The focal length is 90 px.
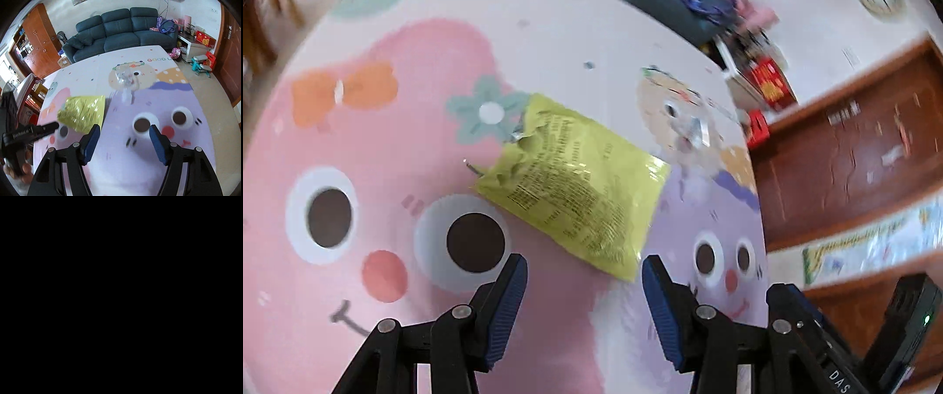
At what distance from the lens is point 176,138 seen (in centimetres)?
18.6

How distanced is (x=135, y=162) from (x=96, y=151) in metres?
0.10

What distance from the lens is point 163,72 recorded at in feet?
0.96

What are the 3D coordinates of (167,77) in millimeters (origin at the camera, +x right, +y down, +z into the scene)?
(149, -74, 279)

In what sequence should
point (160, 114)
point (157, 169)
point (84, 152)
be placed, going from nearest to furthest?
point (84, 152) < point (157, 169) < point (160, 114)

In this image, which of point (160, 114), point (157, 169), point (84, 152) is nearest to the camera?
point (84, 152)

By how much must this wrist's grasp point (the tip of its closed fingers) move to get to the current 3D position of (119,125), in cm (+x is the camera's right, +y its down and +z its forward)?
(-0.9, 2.8, 9.4)

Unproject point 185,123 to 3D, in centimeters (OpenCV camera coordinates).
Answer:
(16.6, 6.5, 19.9)

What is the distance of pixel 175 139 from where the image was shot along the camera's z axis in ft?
0.61

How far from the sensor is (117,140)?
0.21 m

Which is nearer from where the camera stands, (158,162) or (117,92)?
(158,162)

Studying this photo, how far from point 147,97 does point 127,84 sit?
74 millimetres

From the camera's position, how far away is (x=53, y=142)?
0.21 meters

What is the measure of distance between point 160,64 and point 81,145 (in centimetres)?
34.8

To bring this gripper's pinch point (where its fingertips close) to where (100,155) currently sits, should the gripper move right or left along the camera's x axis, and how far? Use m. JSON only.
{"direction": "left", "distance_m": 0.054}

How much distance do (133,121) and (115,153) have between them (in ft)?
0.30

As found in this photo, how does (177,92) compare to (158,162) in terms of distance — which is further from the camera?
(177,92)

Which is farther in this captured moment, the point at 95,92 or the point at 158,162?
the point at 95,92

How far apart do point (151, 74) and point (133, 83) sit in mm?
73

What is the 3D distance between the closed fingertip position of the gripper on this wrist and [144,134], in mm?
103

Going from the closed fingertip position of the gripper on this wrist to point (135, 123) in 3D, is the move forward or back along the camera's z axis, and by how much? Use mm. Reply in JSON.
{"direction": "forward", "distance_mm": 93}

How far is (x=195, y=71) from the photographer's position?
123.7 centimetres

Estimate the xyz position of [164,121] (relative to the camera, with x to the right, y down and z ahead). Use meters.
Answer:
(0.106, 0.056, 0.213)

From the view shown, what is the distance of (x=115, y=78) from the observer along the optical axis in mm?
301

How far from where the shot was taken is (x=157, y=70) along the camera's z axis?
29.9cm

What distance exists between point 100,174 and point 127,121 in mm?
156

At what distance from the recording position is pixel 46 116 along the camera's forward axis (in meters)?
0.26
